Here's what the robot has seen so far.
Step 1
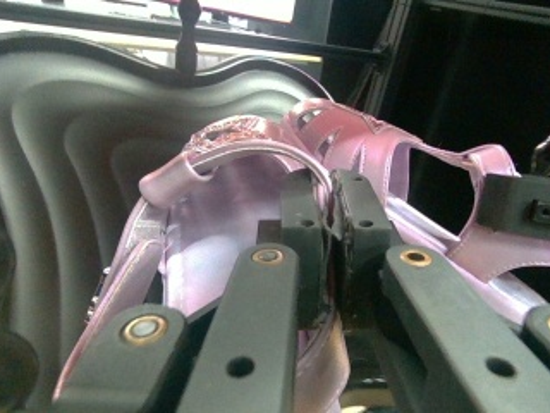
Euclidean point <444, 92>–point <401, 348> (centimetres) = 143.2
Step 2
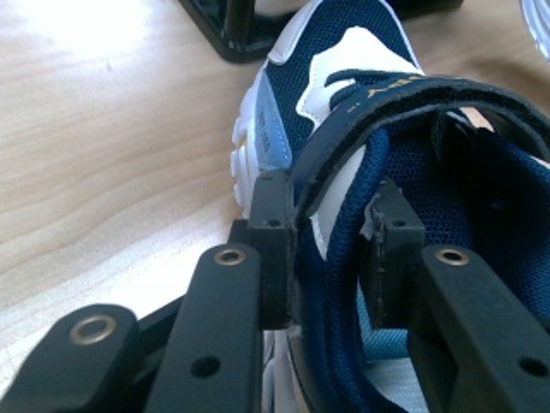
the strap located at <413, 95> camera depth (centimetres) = 9.1
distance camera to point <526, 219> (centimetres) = 10.3
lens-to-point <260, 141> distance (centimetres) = 14.6
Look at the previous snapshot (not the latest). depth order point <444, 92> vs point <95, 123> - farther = point <444, 92>
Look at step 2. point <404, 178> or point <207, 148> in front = point <404, 178>
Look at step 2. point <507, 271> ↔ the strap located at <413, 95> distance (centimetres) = 6.3
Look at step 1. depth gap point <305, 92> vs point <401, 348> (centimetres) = 27.4
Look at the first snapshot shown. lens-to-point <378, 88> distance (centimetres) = 141.5
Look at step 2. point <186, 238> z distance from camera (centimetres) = 18.8
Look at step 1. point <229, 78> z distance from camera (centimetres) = 31.2
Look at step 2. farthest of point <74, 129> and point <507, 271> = point <74, 129>
